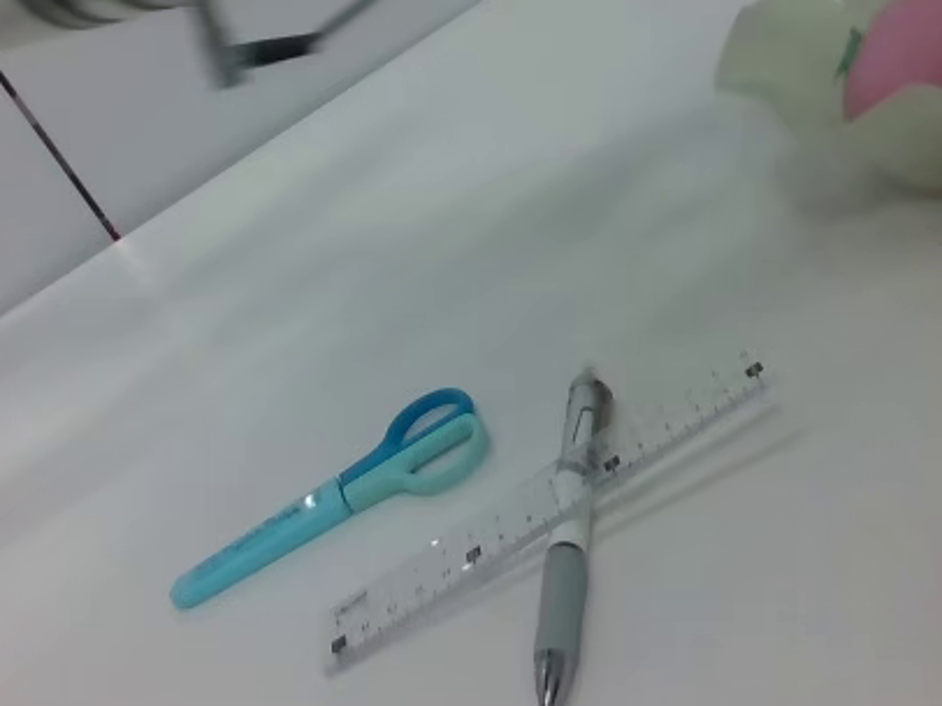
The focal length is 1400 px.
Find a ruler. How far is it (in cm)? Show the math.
Pixel: (474, 551)
Endpoints: (326, 647), (756, 362)
Size in the image = sqrt((756 - 326)^2 + (647 - 362)^2) = 516 px
Real size: about 15.6 cm
Distance from the camera = focal length * real size / size in the image = 1400 * 15.6 / 516 = 42.3 cm
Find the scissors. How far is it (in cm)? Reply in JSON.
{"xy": [418, 440], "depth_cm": 49.1}
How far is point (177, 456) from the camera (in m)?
0.586
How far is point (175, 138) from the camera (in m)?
0.879
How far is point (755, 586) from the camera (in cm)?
36.9
